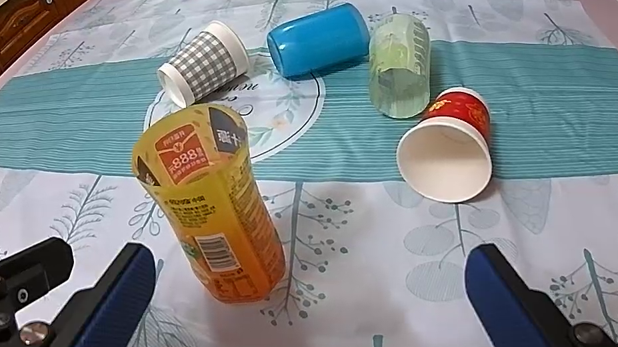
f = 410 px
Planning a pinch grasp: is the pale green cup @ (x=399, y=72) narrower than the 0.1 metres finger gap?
Yes
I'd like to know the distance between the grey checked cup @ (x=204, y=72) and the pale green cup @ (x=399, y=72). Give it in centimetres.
20.3 centimetres
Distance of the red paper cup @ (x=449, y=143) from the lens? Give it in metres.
0.290 metres
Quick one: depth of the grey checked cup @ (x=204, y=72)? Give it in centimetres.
42.1 centimetres
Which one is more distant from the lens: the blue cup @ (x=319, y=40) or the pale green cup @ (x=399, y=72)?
The blue cup
